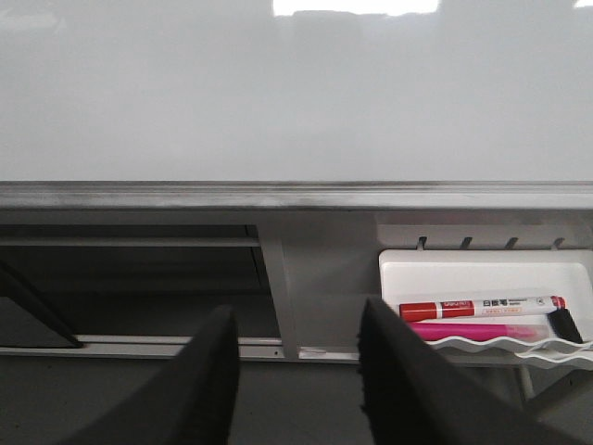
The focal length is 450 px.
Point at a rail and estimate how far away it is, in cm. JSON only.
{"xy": [296, 195], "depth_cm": 30.8}
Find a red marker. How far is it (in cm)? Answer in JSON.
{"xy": [482, 307], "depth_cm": 40.6}
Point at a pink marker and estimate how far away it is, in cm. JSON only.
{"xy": [477, 328], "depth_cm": 39.5}
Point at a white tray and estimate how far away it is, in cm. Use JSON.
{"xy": [482, 269], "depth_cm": 43.3}
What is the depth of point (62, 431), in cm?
100.8
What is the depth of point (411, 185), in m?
0.302
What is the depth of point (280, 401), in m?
1.032
